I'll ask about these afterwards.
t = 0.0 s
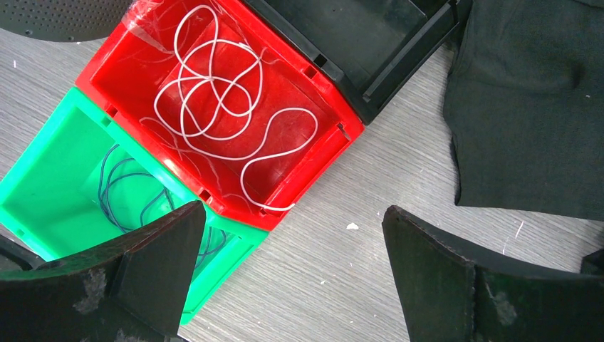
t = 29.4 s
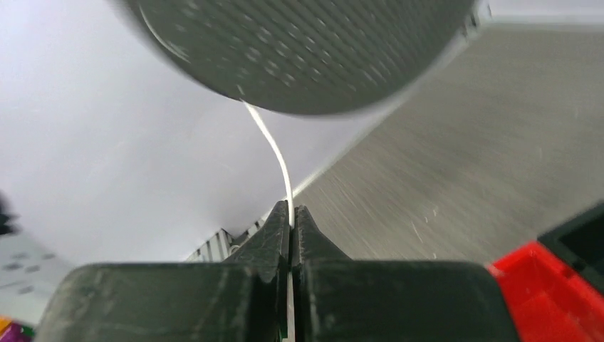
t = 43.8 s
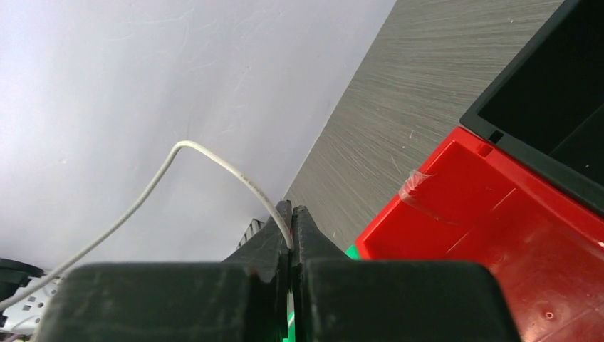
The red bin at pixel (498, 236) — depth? Around 231 millimetres.
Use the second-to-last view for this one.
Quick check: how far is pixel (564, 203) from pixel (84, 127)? Estimated: 701 millimetres.
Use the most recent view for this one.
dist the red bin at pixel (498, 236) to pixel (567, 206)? Just about 107 millimetres.
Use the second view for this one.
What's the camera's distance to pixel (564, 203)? Pixel (564, 203) sits about 335 millimetres away.
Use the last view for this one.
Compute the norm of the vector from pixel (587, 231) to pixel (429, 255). approx 142 millimetres
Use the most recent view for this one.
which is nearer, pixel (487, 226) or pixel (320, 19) The nearer one is pixel (487, 226).
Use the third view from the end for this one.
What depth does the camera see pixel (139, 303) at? About 90 millimetres.
